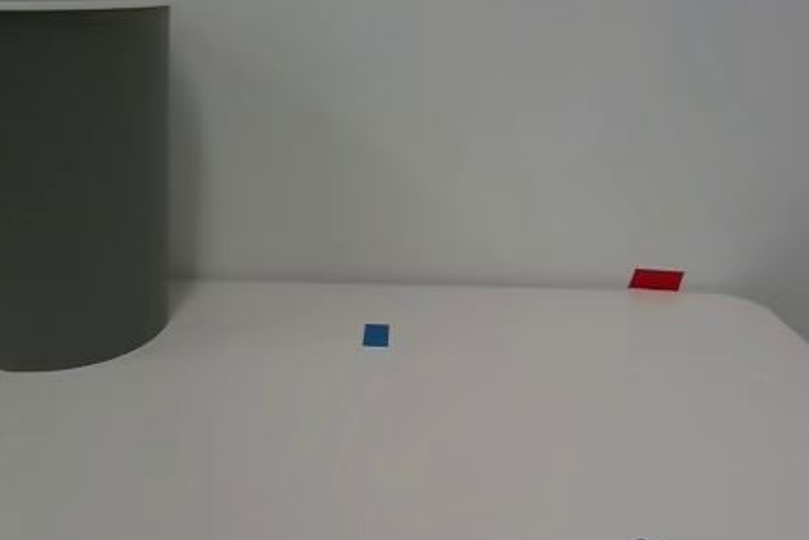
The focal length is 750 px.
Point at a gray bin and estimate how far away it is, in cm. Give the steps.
Location: (53, 182)
Opposite edges: (35, 2), (35, 370)
Size in pixels = 370 - 2 = 368 px
Physical size ≈ 23.3 cm
Depth = focal length * physical size / size in pixels = 750 * 23.3 / 368 = 47.5 cm
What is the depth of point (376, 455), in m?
0.428
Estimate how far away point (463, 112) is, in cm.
59.4
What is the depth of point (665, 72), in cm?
57.6
